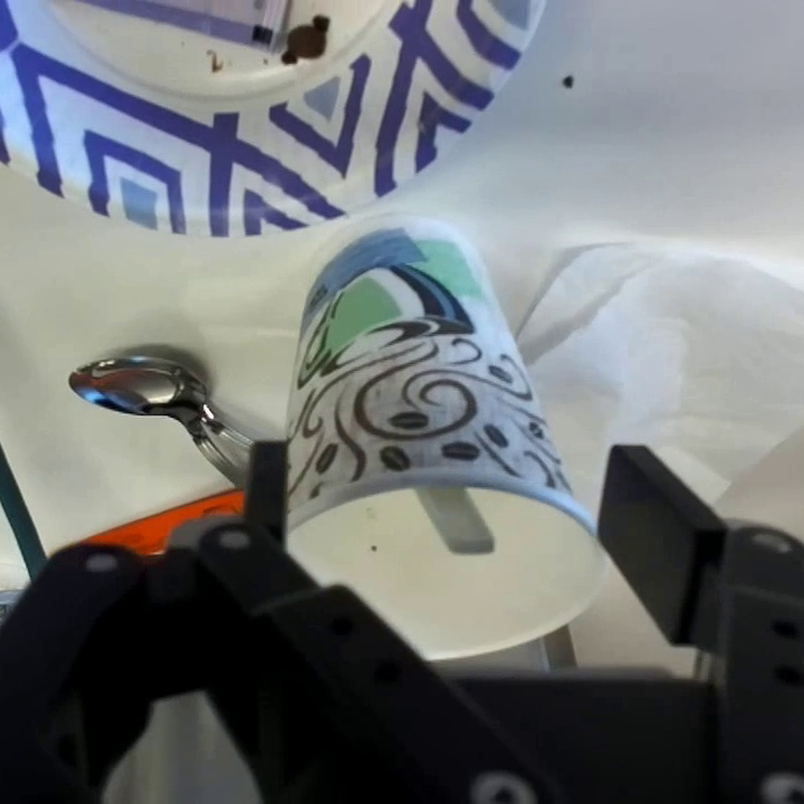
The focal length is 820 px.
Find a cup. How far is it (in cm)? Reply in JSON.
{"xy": [394, 364], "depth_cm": 20.3}
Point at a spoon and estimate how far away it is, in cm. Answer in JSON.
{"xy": [146, 386], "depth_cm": 29.6}
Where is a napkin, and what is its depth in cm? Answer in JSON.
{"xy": [692, 347], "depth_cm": 29.5}
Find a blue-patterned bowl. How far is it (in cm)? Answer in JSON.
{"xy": [246, 149], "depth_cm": 21.9}
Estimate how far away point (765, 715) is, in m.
0.08
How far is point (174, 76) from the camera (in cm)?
22.0
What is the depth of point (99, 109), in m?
0.21
